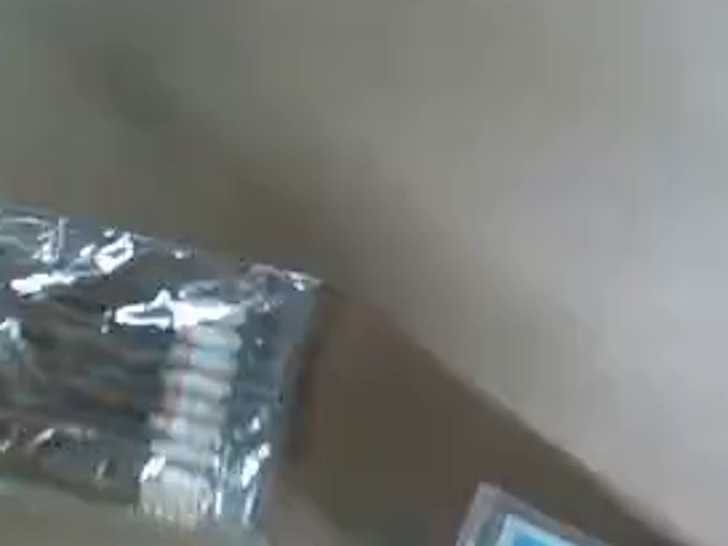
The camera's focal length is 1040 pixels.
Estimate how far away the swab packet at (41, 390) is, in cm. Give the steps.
Physical size ≈ 6.9 cm
Endpoints: (21, 487), (77, 221)
Apparent size = √((77 − 21)² + (487 − 221)²) = 272 px
Distance = focal length × physical size / apparent size = 1040 × 6.9 / 272 = 26.4 cm
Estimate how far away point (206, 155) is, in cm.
23.7
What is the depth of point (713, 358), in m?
0.253
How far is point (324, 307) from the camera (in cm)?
24.8
